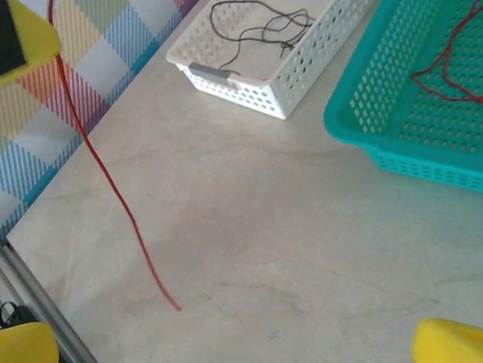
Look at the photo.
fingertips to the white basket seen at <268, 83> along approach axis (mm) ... 373
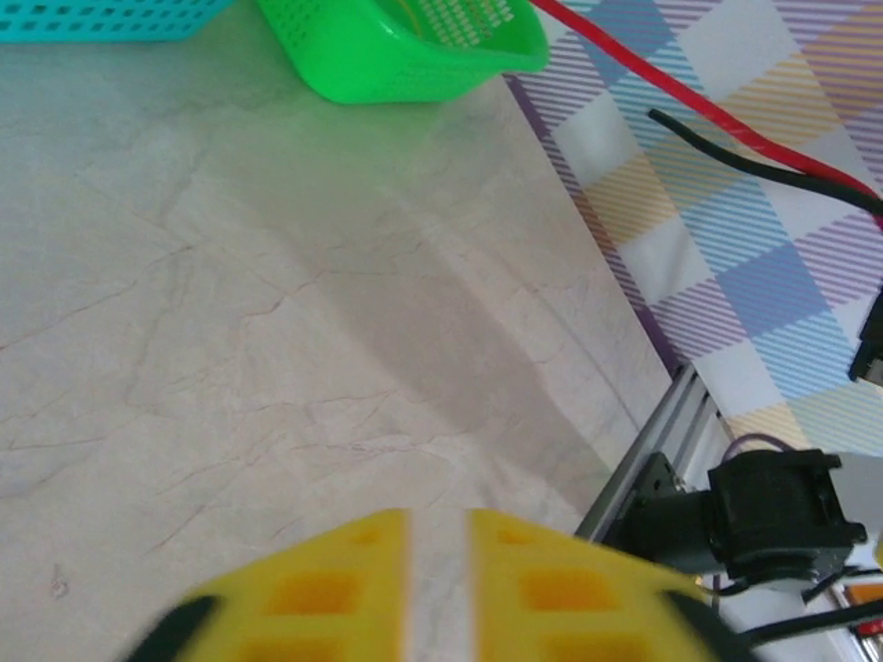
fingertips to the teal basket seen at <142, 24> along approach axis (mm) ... 257
